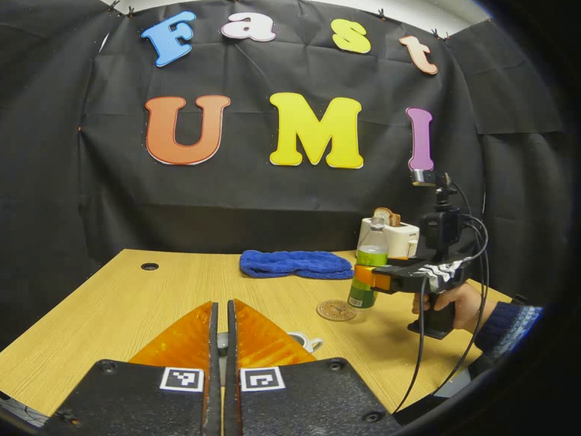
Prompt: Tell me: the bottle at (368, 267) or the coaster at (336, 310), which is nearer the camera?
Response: the bottle

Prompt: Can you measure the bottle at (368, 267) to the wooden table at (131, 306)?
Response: 46.7 centimeters

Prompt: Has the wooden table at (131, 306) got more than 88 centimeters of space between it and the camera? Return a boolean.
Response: false

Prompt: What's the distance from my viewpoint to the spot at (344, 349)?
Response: 35.8 centimeters

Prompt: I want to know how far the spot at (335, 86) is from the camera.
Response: 78.7 centimeters

